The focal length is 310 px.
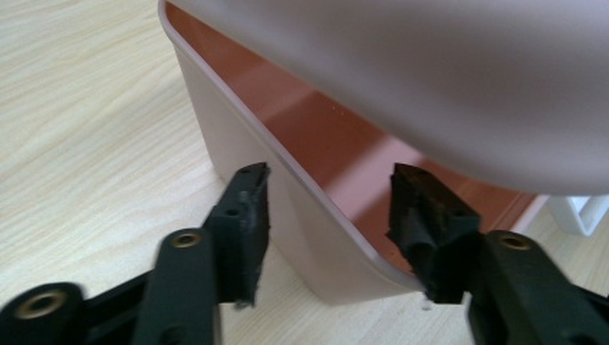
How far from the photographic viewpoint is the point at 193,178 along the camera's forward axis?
0.226m

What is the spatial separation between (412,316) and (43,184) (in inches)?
10.33

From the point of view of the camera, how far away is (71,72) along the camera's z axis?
25.5 centimetres

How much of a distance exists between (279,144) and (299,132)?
0.539 feet

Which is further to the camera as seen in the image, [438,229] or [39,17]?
[39,17]

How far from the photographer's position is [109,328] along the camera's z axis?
0.197 ft

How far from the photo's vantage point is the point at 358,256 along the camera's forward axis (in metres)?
0.082

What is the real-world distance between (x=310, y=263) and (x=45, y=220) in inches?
6.98

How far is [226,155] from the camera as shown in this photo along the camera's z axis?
174 millimetres

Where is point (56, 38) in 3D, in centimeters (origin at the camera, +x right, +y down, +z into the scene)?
(-21.6, -11.7, 27.0)

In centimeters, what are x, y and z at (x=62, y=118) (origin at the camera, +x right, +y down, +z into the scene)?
(-18.4, -4.1, 23.5)

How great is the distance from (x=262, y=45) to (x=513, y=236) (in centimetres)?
8.1

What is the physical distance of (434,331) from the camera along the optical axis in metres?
0.198

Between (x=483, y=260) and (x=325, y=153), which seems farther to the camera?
(x=325, y=153)

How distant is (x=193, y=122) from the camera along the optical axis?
0.247 metres

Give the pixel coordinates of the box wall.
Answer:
(237,151)

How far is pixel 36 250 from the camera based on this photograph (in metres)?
0.192

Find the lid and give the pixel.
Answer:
(431, 65)

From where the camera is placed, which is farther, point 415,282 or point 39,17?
point 39,17
